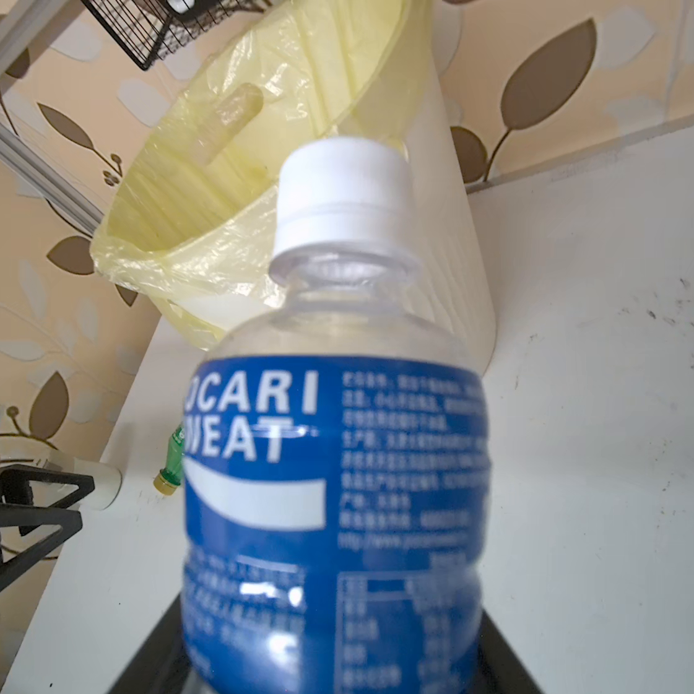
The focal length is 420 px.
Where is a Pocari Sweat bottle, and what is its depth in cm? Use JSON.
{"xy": [338, 462], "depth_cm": 6.0}
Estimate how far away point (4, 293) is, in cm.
68.4
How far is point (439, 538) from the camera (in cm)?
6.3
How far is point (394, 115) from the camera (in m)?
0.22
